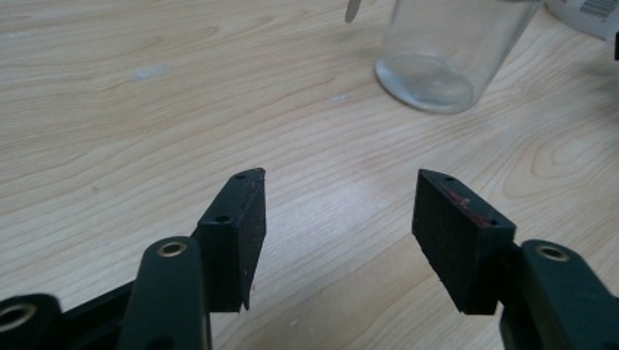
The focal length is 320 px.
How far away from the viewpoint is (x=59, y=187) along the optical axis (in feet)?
0.485

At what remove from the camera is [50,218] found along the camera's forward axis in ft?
0.453

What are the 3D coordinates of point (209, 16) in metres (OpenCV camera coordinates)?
(-0.082, -0.130, 0.257)

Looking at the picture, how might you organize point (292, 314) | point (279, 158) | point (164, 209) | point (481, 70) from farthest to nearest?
point (481, 70)
point (279, 158)
point (164, 209)
point (292, 314)

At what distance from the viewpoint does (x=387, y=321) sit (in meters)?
0.127

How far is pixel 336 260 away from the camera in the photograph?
0.141m

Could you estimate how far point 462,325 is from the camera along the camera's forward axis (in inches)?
5.09

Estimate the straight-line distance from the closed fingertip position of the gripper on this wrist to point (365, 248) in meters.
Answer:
0.045

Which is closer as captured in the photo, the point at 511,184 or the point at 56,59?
the point at 511,184

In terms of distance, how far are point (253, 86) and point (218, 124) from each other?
4.1cm

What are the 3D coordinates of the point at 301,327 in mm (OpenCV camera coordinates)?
(-3, 59, 122)

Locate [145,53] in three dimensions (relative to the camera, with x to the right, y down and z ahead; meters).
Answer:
(-0.114, -0.085, 0.218)

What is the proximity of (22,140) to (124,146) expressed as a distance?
0.164ft

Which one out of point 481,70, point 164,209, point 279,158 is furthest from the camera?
point 481,70

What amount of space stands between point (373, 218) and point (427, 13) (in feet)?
0.398

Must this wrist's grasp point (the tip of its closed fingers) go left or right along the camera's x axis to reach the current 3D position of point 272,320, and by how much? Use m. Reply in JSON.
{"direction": "left", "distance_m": 0.024}

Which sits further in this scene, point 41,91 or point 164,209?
point 41,91

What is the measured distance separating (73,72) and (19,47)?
0.047 metres

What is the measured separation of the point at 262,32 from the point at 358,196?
165 millimetres

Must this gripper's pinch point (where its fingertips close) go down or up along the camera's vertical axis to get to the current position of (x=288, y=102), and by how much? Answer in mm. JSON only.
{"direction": "up", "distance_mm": 54}

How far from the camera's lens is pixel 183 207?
0.487ft

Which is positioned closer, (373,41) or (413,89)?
(413,89)

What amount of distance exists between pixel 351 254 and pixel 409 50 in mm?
134

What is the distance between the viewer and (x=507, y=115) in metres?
0.221

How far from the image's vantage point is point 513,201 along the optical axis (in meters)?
0.173

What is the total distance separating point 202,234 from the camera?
70mm

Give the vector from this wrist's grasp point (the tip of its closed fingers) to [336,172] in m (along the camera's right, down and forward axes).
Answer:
(0.005, -0.009, 0.058)
